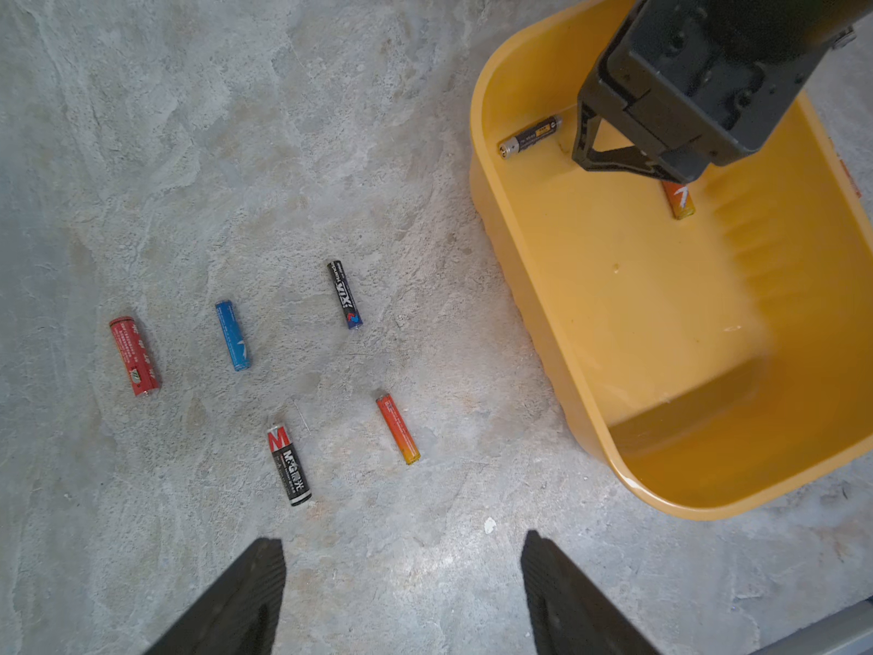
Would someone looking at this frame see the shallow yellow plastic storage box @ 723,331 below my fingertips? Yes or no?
No.

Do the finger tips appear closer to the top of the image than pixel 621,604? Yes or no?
Yes.

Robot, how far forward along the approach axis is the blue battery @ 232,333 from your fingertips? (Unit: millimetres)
Projected onto the approach axis, the distance from the fingertips to the blue battery @ 232,333 comes to 143 millimetres.

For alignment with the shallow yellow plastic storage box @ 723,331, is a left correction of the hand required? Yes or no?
no

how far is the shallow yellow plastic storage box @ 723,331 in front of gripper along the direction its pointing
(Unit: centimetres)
The approach-axis offset between the TCP and the shallow yellow plastic storage box @ 723,331 is 15.1 centimetres.

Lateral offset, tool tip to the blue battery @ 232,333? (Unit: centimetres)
To be in line with the blue battery @ 232,333, the fingertips should slide 10.9 centimetres to the left.

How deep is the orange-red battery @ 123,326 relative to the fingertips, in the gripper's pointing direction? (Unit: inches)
The approach-axis offset between the TCP and the orange-red battery @ 123,326 is 5.6 inches.

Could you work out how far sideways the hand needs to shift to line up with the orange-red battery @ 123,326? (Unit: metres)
The side offset from the fingertips to the orange-red battery @ 123,326 works out to 0.175 metres to the left.

